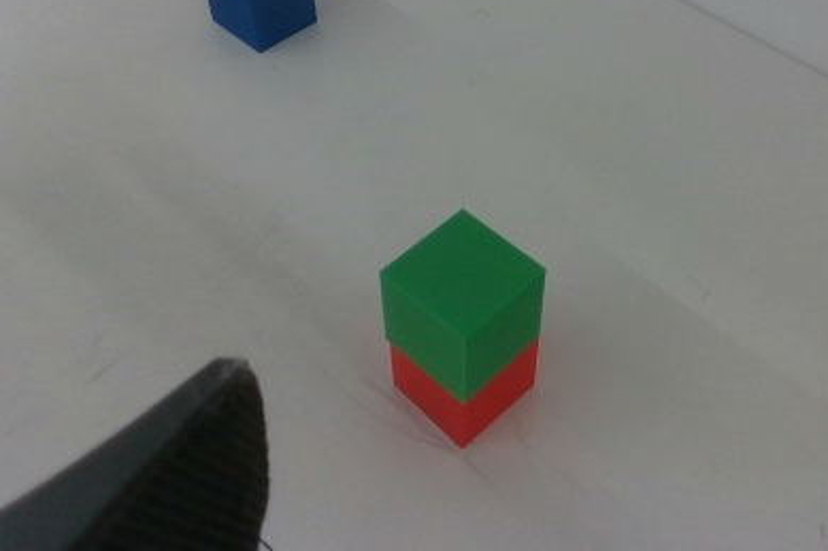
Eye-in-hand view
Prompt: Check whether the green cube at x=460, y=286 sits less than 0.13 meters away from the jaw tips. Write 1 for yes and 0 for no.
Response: 0

